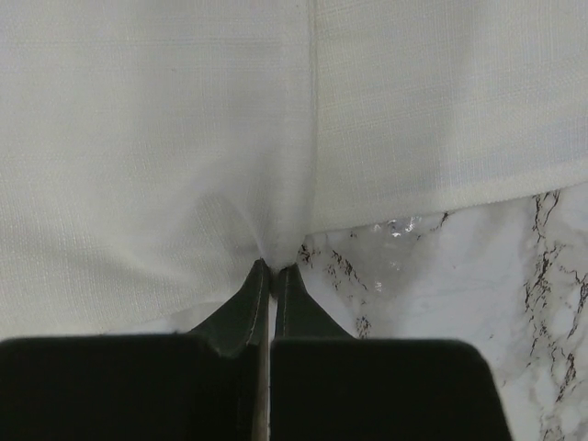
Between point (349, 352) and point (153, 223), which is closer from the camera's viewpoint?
point (349, 352)

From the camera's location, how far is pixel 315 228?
0.480 feet

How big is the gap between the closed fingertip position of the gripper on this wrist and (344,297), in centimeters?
3.2

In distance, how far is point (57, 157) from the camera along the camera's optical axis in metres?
0.14

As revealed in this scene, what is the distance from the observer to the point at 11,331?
0.16m

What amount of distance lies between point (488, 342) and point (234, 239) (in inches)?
4.96

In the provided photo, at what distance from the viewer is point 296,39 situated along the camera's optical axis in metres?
0.12

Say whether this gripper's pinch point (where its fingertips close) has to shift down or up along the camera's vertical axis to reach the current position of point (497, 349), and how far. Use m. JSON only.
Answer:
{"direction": "down", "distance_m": 0.040}

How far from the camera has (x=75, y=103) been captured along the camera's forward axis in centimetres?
12.8

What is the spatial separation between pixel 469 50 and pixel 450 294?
0.10 metres

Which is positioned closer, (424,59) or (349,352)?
(349,352)

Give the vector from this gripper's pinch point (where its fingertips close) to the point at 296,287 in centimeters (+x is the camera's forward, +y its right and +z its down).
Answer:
(-3.9, 0.6, 0.0)

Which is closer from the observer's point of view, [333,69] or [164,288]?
[333,69]

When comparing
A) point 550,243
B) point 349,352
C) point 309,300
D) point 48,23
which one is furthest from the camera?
point 550,243

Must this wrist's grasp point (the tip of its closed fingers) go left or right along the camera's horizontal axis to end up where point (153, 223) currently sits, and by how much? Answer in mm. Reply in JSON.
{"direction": "left", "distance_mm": 50}

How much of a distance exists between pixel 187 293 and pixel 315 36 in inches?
4.44

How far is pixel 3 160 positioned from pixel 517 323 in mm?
225

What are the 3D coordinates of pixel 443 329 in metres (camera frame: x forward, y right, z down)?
(0.164, 0.067, 0.048)

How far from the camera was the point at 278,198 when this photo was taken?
13.9 cm

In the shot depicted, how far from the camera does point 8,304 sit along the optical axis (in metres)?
0.15

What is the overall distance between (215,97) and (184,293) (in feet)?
0.27

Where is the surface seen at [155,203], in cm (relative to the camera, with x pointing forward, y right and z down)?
(14.0, -5.5, -0.8)

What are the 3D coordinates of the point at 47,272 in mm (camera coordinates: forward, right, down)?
(151, -106, 20)

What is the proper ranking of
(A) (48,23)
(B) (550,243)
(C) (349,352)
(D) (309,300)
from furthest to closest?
(B) (550,243), (A) (48,23), (D) (309,300), (C) (349,352)

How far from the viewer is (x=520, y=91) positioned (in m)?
0.12

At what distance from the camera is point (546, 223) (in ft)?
0.47
